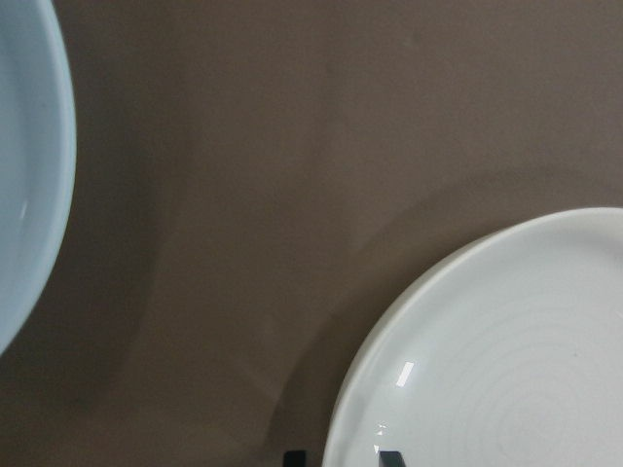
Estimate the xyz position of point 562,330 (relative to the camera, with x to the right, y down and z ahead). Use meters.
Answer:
(0.092, 0.033, 0.168)

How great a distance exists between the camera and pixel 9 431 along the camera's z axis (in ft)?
0.465

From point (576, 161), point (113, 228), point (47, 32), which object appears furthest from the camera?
point (576, 161)

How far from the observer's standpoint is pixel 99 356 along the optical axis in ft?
0.472

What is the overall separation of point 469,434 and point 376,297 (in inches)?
2.42

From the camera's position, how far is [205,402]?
15.5 centimetres

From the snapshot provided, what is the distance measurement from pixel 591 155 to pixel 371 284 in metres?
0.097

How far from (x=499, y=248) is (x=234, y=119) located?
0.097 meters

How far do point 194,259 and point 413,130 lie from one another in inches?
3.28

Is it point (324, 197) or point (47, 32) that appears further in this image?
point (324, 197)

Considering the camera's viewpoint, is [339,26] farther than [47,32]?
Yes

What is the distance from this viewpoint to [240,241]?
0.147 metres

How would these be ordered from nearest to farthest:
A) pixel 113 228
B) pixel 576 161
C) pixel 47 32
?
1. pixel 47 32
2. pixel 113 228
3. pixel 576 161

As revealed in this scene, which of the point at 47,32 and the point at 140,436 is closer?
the point at 47,32

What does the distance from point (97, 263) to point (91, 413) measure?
0.049 m

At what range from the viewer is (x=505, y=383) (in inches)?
6.56

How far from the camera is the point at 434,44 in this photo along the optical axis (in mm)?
149

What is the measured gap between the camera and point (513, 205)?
167mm

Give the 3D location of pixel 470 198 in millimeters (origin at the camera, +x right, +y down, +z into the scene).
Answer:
(57, -15, 163)

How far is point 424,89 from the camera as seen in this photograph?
152 mm

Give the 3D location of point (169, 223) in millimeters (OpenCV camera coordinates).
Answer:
(-44, -6, 141)

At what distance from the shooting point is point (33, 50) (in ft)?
0.368

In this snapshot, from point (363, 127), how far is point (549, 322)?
0.098 meters
